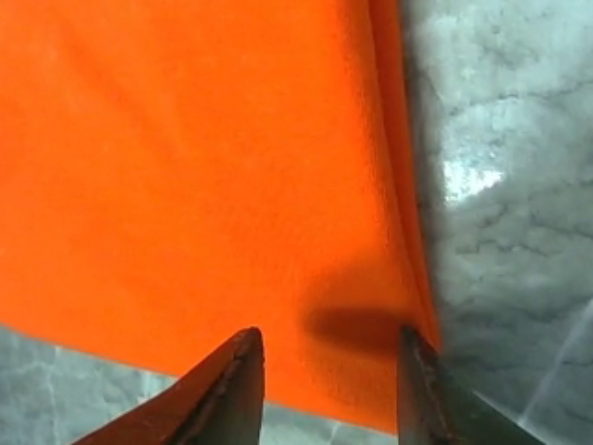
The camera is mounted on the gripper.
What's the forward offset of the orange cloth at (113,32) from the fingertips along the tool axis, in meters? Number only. 0.056
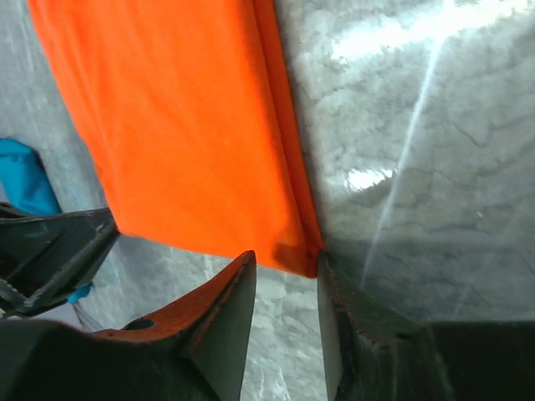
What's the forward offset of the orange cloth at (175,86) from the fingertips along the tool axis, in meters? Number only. 0.062
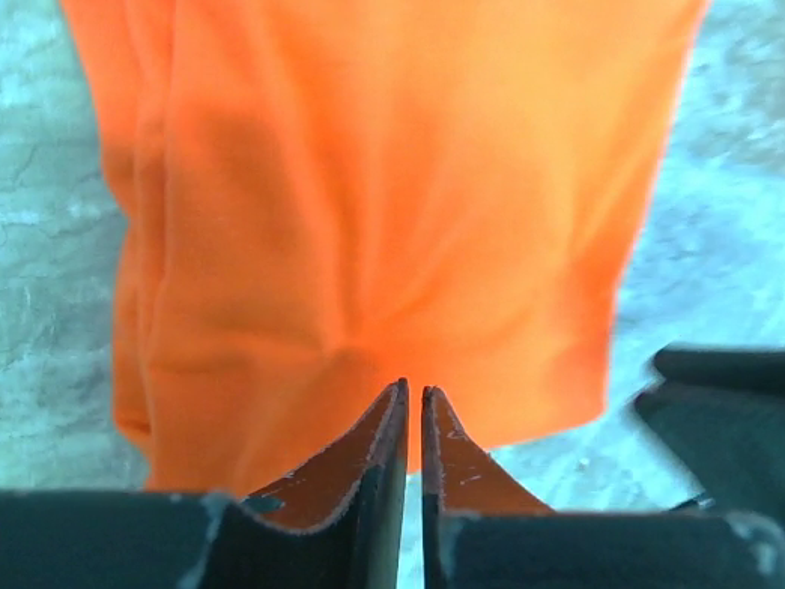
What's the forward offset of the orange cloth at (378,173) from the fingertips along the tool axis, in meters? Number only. 0.067
